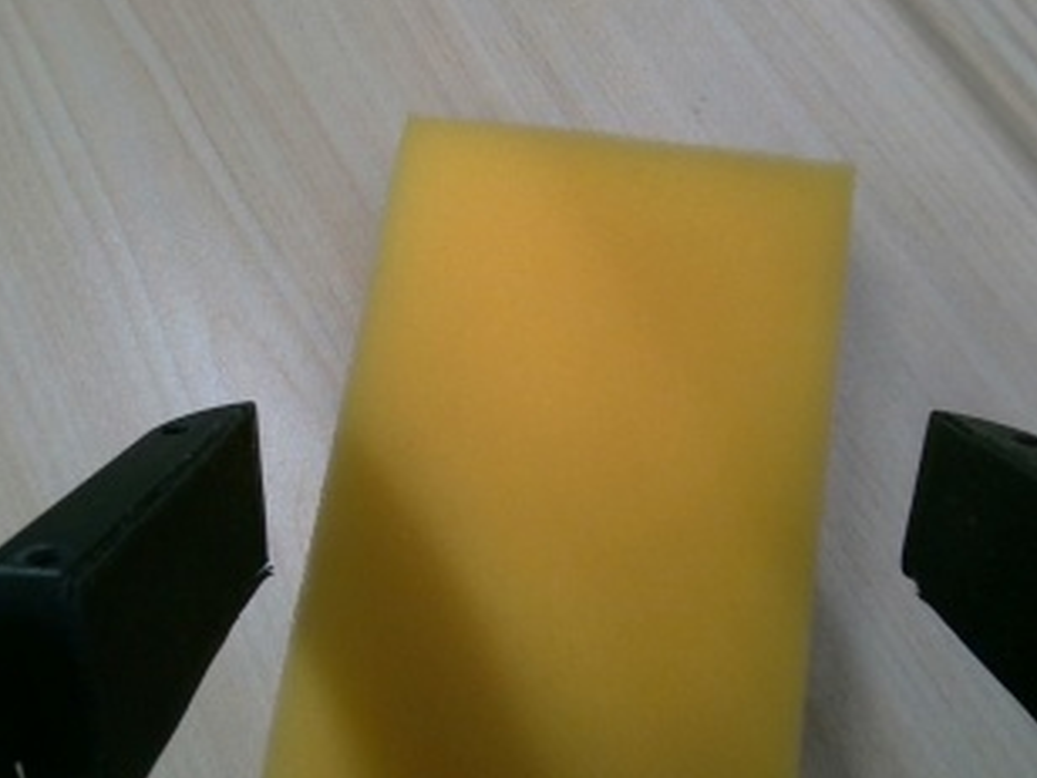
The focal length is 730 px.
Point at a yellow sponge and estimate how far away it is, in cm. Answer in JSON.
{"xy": [590, 483], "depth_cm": 10.5}
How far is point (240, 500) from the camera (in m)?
0.08
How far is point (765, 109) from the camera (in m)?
0.14
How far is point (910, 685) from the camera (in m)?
0.12
